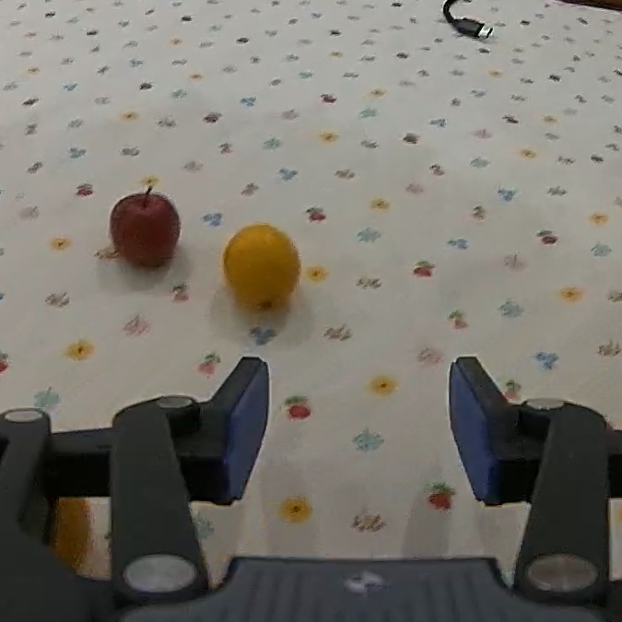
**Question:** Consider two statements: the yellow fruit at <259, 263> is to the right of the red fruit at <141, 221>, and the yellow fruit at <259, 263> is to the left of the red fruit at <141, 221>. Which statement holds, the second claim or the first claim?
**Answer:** The first claim.

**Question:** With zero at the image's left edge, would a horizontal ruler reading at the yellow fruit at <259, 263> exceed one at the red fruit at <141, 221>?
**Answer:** Yes.

